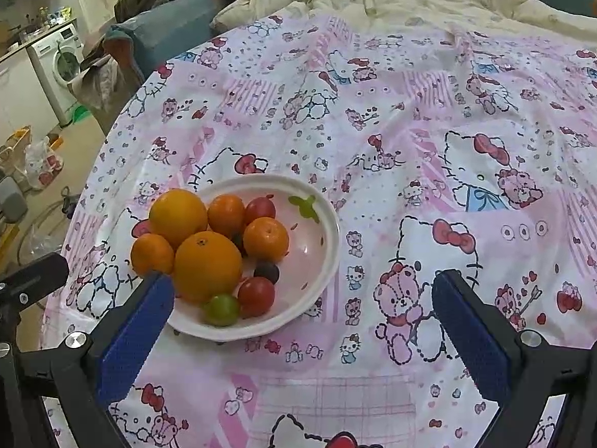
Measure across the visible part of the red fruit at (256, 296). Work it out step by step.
Physical size ≈ 3.1 cm
Endpoints: (236, 298), (274, 295)
Size in the image = sqrt((274 - 236)^2 + (298 - 295)^2) = 38 px
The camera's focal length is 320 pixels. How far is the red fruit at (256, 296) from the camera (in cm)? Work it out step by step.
Distance = focal length * physical size / size in the image = 320 * 3.1 / 38 = 26.1 cm
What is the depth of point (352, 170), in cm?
36.3
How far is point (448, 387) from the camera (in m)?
0.173
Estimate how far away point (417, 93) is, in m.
0.447
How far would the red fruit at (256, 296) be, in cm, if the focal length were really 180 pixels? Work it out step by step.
Distance = focal length * physical size / size in the image = 180 * 3.1 / 38 = 14.7 cm
